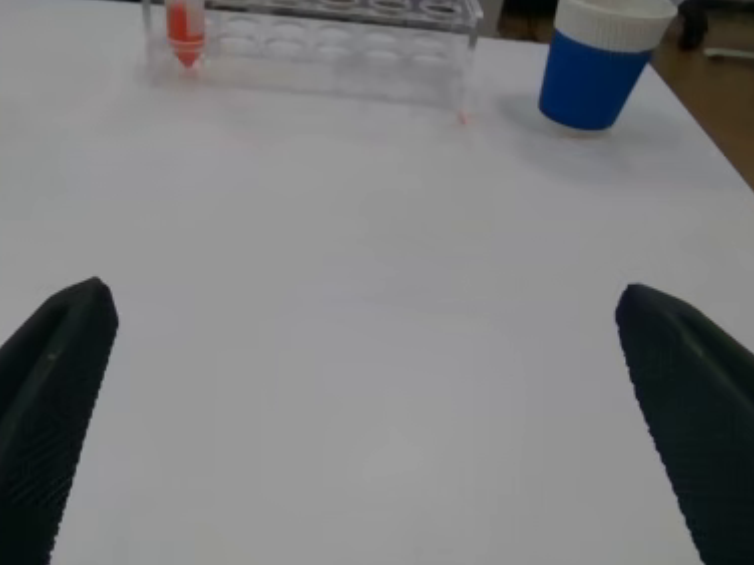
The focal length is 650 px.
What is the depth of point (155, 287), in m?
0.329
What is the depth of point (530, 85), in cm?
54.9
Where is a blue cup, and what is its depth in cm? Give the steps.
Position in the image: (614, 17)
Edge pixels: (549, 46), (644, 64)
Size in pixels = sqrt((644 - 549)^2 + (64 - 46)^2) = 97 px
Physical size: about 6.5 cm
Depth = focal length * physical size / size in pixels = 650 * 6.5 / 97 = 43.6 cm
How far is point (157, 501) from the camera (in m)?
0.244
